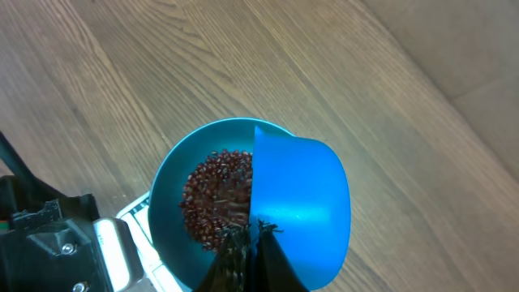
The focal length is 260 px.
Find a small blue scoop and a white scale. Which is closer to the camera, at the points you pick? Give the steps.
Small blue scoop: at (300, 202), depth: about 10.0 cm
White scale: at (132, 214), depth: about 31.2 cm
Comparison: 10.0 < 31.2
Closer to the camera: small blue scoop
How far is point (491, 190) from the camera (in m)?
0.376
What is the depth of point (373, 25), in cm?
41.5
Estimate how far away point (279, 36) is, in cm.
39.6
